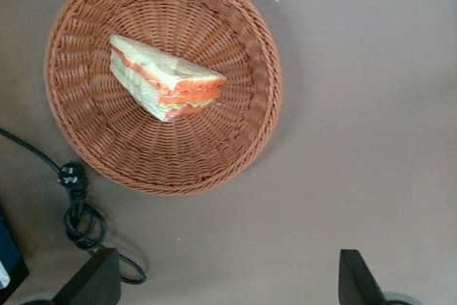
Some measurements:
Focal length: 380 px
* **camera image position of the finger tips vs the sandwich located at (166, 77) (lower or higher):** Lower
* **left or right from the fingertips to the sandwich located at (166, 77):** Left
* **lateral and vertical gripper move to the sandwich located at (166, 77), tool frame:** Left by 3.4 in, then up by 2.9 in
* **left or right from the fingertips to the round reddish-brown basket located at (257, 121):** Right
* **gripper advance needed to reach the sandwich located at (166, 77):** 9.9 in
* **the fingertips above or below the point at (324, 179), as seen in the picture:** Below
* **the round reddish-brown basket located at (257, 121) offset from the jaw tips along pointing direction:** 13.2 in
